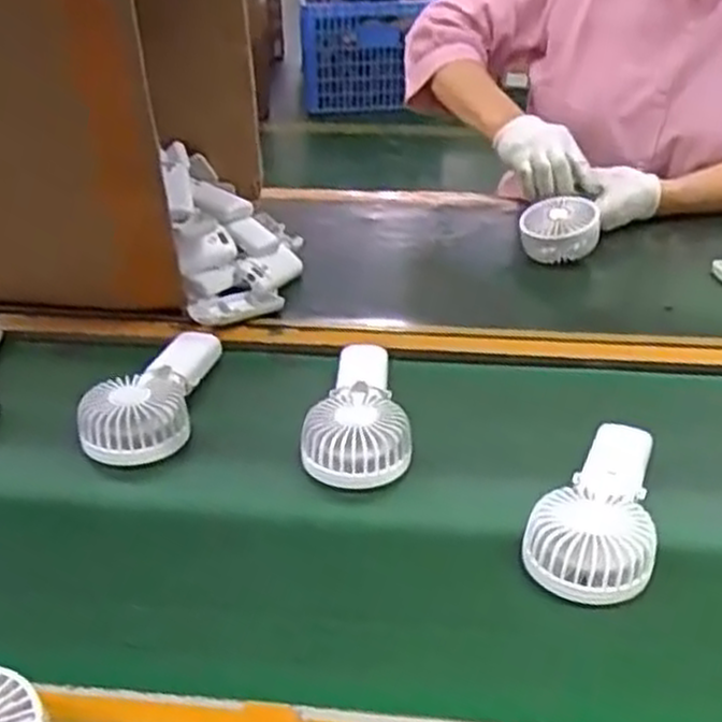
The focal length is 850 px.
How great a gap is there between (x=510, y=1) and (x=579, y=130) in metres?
0.192

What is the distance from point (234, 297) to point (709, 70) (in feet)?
2.115

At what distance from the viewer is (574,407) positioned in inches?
27.51

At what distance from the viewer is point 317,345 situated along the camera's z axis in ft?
2.705

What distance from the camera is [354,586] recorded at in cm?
60.4

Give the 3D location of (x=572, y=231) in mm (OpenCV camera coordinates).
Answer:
(234, -140, 959)

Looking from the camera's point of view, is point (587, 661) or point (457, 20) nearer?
point (587, 661)

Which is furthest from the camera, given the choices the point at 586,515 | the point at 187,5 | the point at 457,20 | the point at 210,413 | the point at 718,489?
the point at 457,20

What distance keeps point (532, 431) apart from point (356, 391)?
149 millimetres

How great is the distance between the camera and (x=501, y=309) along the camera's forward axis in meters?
0.958

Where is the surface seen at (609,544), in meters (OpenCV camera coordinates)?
(0.164, 0.121, 0.548)

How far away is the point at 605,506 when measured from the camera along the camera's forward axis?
1.883 feet

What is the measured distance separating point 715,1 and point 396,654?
880 mm

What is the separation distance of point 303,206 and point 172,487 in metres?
0.519

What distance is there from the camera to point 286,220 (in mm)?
1039

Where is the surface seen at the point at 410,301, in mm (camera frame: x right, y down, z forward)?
(56, -65, 970)

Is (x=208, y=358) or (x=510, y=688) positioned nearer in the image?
(x=510, y=688)

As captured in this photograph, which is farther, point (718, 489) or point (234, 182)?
point (234, 182)

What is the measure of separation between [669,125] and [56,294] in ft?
2.496

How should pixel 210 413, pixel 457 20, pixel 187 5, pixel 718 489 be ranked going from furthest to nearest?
pixel 457 20, pixel 187 5, pixel 210 413, pixel 718 489

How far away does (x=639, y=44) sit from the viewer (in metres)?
1.089

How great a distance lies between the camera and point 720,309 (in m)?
0.894

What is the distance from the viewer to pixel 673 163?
1.097 m
